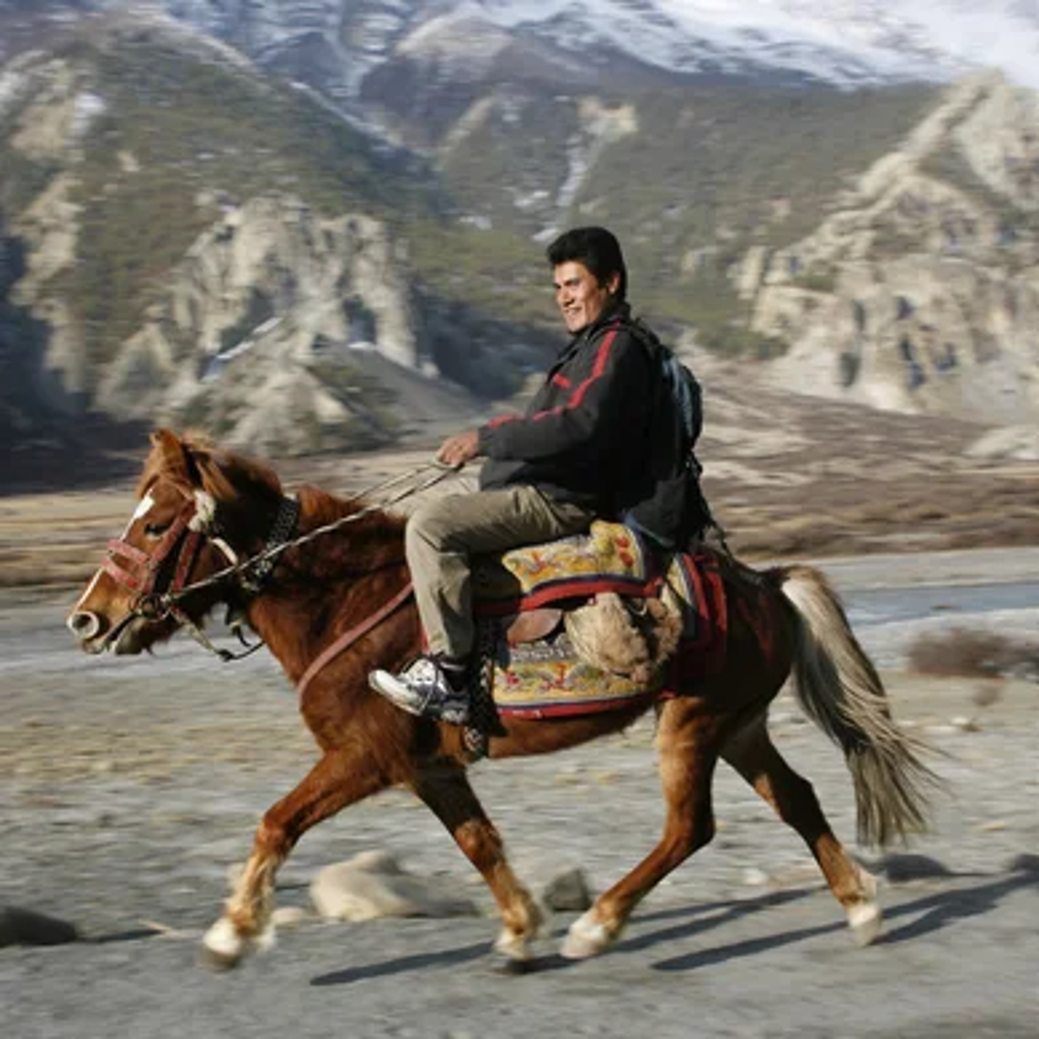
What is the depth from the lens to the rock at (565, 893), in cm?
830.5
